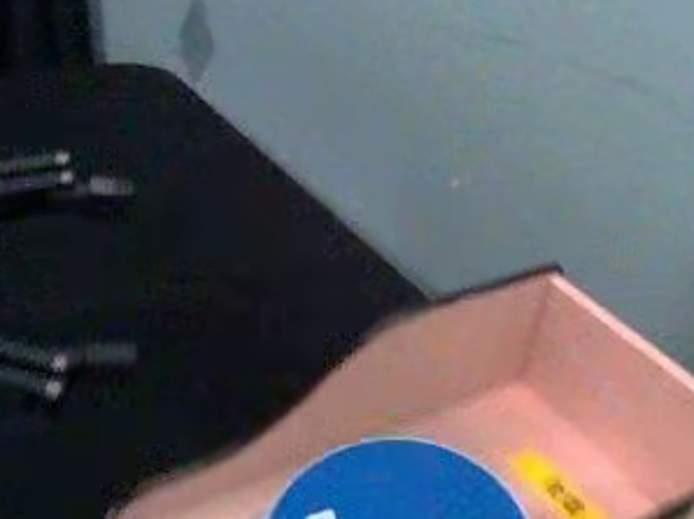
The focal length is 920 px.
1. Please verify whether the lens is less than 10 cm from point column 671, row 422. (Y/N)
N
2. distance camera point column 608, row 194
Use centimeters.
~44 cm
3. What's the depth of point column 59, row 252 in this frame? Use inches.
~23 in
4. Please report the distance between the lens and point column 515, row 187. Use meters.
~0.50 m
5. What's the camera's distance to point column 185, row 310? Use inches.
~21 in
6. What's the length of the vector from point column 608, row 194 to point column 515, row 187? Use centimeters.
~7 cm
